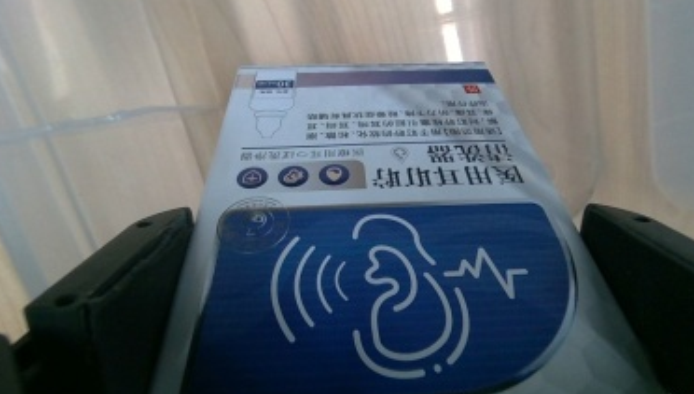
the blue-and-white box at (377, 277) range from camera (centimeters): 7.6
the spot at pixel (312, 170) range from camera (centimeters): 9.2
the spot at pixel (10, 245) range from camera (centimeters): 16.8
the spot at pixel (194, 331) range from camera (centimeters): 7.1
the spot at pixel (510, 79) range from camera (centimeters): 17.5
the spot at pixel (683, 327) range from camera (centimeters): 6.5
